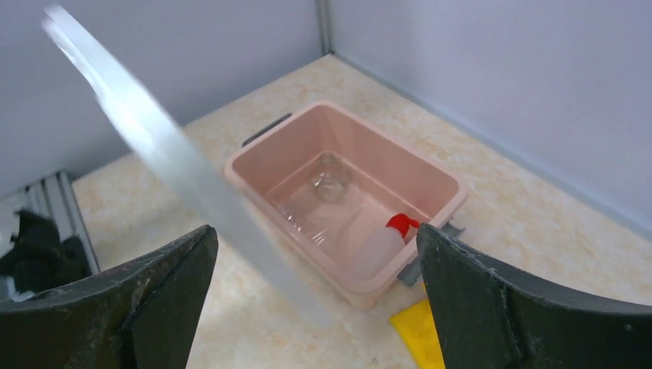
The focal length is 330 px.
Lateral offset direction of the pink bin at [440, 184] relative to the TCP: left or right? Right.
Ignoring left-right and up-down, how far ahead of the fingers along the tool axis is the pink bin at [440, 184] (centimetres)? 21.4 cm.
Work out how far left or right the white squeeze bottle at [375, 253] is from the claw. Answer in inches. 2.9 in right.
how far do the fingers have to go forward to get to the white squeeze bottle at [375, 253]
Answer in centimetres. 14.9 cm.
